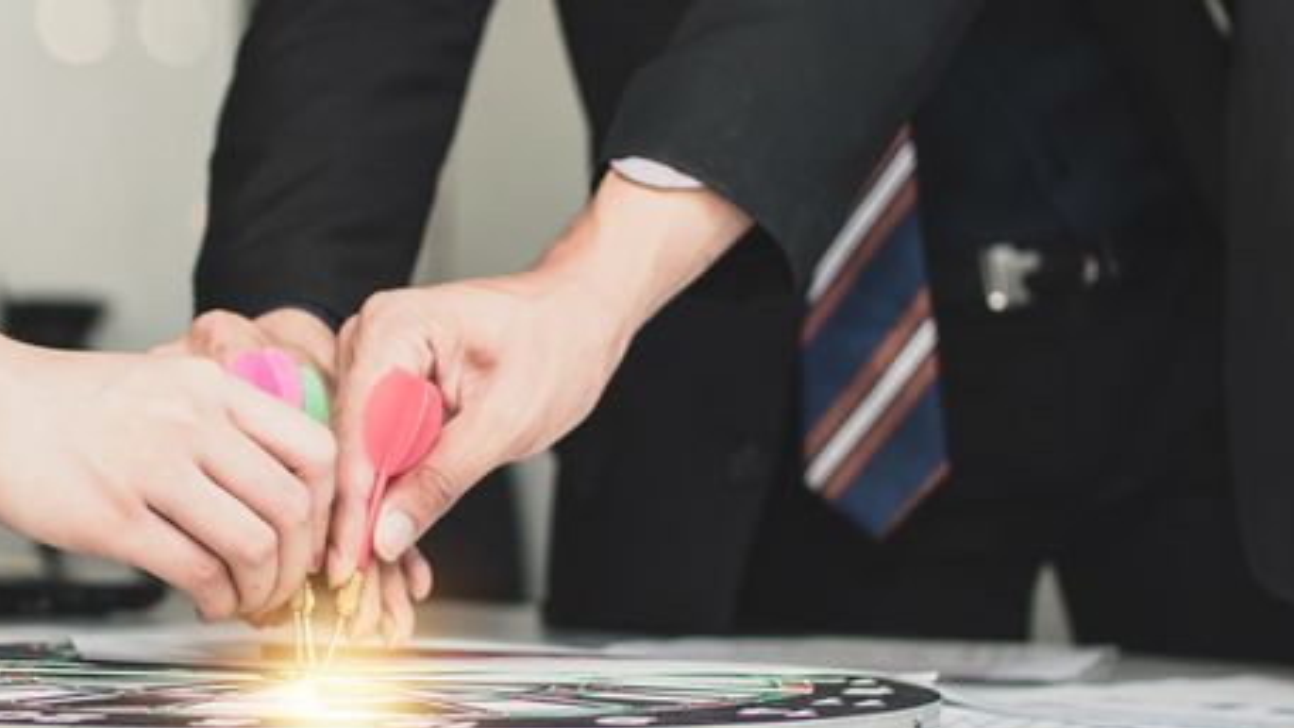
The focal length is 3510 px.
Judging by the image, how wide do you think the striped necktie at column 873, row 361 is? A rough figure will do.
7 centimeters.
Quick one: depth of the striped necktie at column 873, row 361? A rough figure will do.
175 centimeters.
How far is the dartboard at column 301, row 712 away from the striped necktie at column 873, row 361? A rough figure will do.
73 centimeters.
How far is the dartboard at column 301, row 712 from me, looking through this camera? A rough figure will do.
108 centimeters.
